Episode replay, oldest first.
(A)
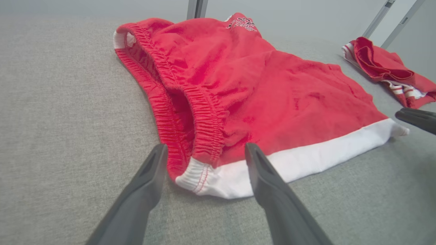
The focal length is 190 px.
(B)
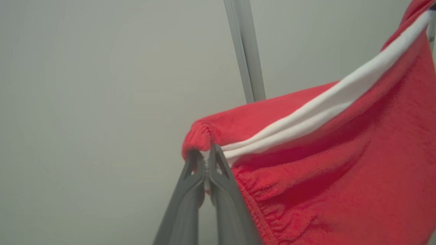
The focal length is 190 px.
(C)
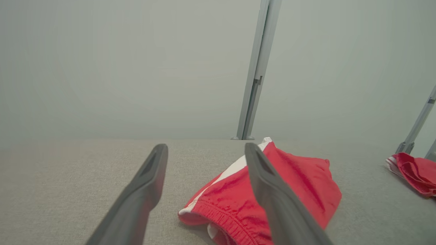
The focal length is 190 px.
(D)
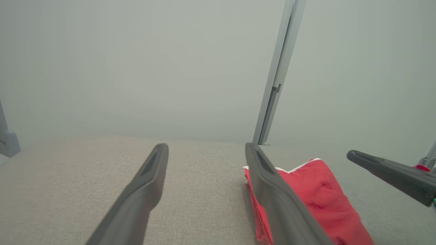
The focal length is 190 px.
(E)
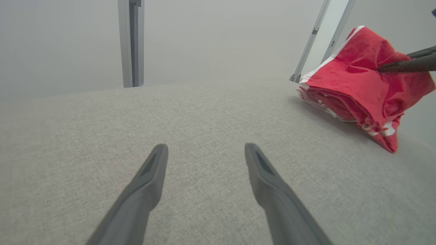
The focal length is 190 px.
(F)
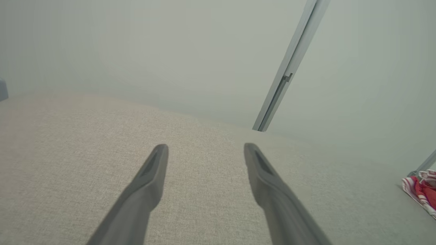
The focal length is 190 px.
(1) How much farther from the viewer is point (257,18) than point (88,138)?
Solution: 38.1 cm
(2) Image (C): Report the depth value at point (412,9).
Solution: 79.0 cm
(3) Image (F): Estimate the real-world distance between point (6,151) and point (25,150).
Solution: 1.9 cm
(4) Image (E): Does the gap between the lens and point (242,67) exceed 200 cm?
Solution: no
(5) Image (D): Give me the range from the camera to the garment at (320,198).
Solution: 25.5 cm
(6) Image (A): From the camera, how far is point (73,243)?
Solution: 9.7 cm
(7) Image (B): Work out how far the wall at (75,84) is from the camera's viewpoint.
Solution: 32.8 cm
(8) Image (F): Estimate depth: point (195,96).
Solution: 73.2 cm
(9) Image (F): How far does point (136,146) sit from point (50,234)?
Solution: 14.9 cm
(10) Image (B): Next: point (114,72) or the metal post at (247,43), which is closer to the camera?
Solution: point (114,72)
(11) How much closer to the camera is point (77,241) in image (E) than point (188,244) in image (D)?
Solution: 11.6 cm
